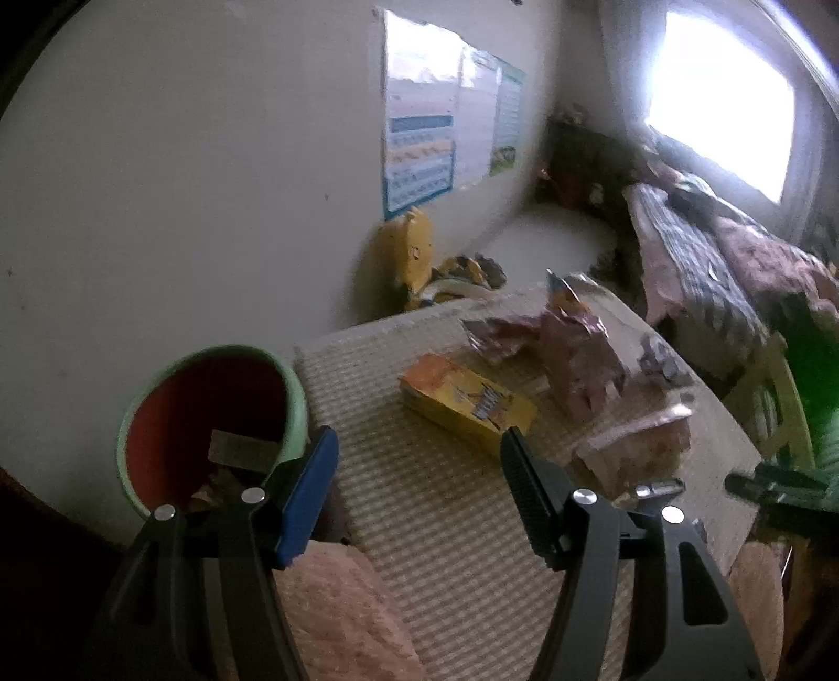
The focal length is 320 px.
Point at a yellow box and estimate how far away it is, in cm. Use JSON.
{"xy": [461, 401], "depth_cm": 30.4}
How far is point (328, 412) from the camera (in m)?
0.33
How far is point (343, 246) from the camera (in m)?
0.71
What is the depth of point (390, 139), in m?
0.66
